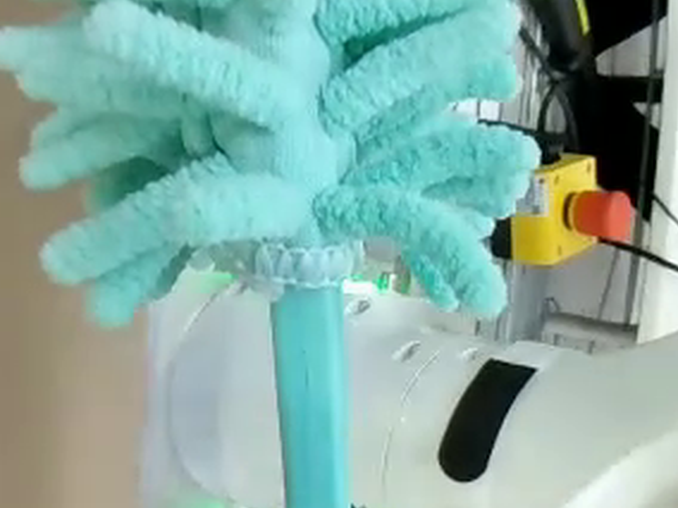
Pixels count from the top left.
Is distance camera to the duster at (256, 15) smaller than 4 centimetres?
No.

How far into the scene is pixel (182, 10), counting from the camera? Don't use digits.
Eleven centimetres.

Pixel (39, 370) closer than pixel (158, 56)?
No.

What's the camera depth reading for pixel (115, 234)? Don't use digits.
Eleven centimetres.

Tell me how far it is between pixel (115, 234) and the duster at (256, 15). Don't use digits.
Three centimetres.

how far pixel (471, 413) from pixel (182, 10)
Don't use digits.
Twenty-seven centimetres.

is pixel (290, 406) behind pixel (471, 413) depth-wise
No.

